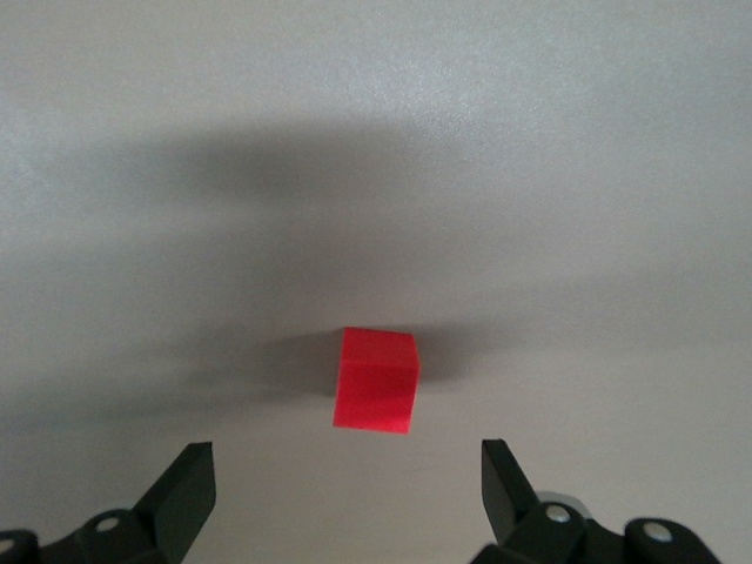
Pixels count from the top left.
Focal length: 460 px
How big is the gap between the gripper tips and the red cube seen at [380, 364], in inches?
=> It measures 1.7 in.
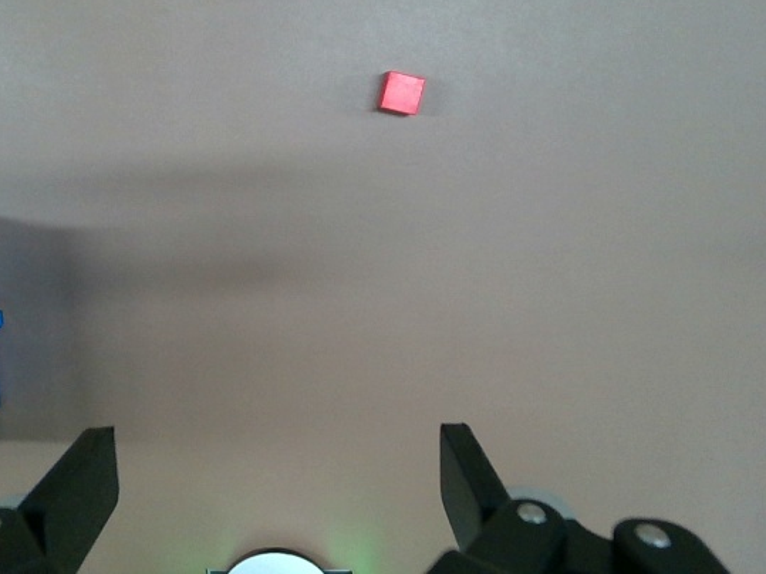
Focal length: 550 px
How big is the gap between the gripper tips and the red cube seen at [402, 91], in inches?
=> It measures 16.3 in.
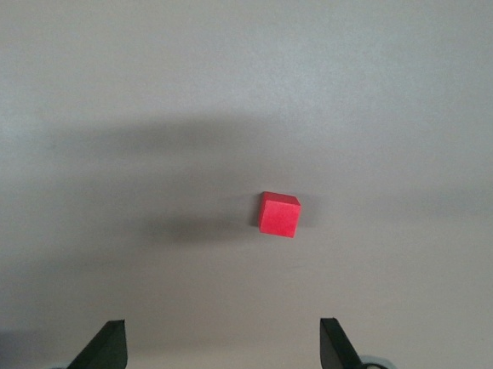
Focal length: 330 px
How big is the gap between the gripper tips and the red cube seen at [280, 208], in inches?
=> It measures 7.0 in.
